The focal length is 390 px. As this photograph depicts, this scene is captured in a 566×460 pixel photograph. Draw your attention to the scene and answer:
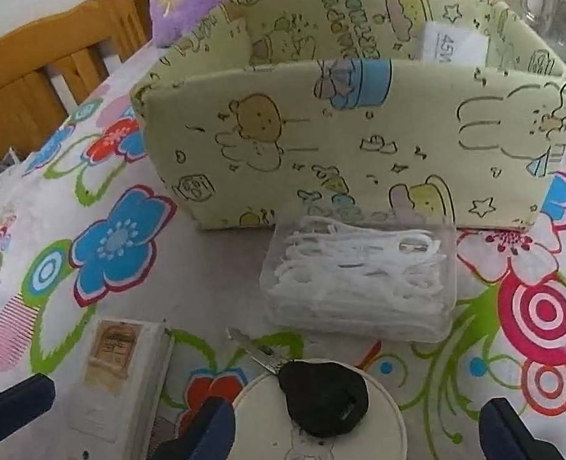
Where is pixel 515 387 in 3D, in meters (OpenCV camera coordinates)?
(0.100, 0.067, 0.135)

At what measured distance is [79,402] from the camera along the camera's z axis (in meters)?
0.154

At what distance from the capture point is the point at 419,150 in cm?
15.4

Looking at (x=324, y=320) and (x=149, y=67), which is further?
(x=149, y=67)

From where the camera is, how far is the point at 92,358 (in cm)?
16.7

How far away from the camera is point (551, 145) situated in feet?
0.451

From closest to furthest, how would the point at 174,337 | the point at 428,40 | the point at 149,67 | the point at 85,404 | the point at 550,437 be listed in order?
1. the point at 550,437
2. the point at 85,404
3. the point at 174,337
4. the point at 428,40
5. the point at 149,67

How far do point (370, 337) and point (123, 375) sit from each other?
0.117 meters

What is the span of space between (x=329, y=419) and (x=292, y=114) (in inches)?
4.68

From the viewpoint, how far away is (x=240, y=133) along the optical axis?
0.163m

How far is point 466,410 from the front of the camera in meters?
0.135

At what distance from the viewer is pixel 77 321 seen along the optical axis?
21.0 centimetres

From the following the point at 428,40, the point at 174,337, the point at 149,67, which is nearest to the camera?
the point at 174,337

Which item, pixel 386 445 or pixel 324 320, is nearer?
pixel 386 445

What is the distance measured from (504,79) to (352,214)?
3.93 inches

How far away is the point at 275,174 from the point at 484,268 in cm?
11.5

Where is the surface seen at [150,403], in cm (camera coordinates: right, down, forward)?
(-6.5, 7.7, 16.0)

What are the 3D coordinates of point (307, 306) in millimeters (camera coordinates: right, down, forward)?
(11, 33, 166)

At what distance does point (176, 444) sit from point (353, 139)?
0.129m

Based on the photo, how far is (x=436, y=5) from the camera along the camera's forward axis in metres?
0.225

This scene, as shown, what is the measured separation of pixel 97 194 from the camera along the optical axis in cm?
28.9

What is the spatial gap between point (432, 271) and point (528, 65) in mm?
122
